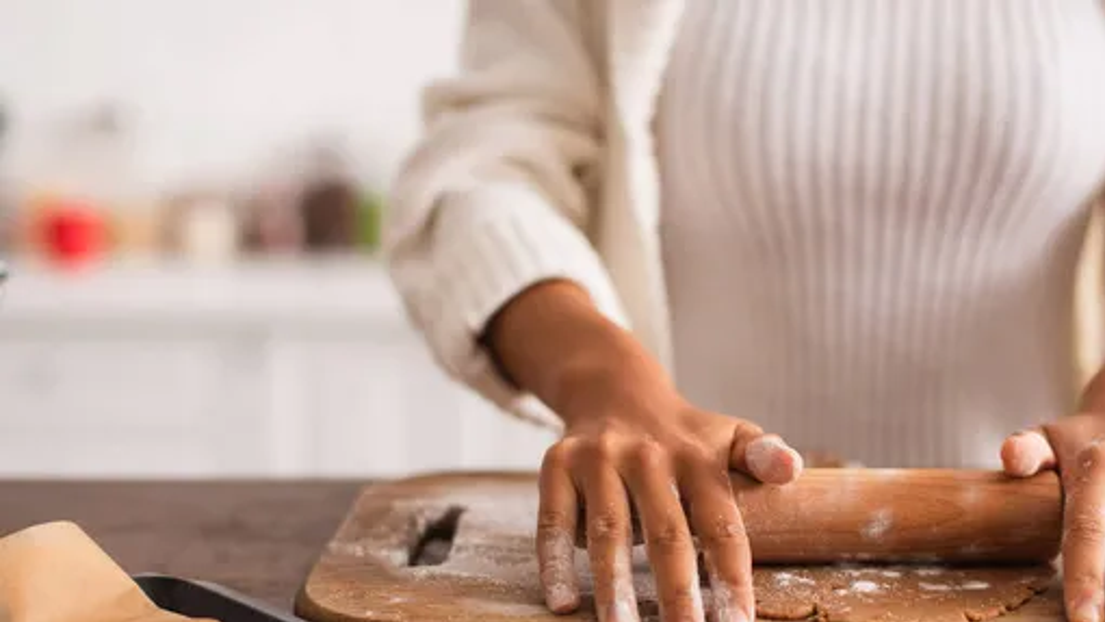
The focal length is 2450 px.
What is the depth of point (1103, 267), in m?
1.413
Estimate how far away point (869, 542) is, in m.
1.078
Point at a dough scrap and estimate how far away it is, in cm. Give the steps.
Pixel: (895, 597)
Edges: (755, 599), (1047, 586)
Size in pixels = √((1047 - 755)² + (599 - 586)²) = 292 px
Real size ≈ 12.4 cm
Depth = focal length × real size / size in pixels = 2450 × 12.4 / 292 = 104.0 cm
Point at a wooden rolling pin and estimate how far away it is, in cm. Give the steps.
Pixel: (902, 519)
Edges: (742, 514), (1058, 519)
Size in pixels = √((1058 - 742)² + (519 - 514)²) = 316 px
Real size ≈ 13.9 cm
Depth = focal length × real size / size in pixels = 2450 × 13.9 / 316 = 107.8 cm
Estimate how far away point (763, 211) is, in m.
1.364
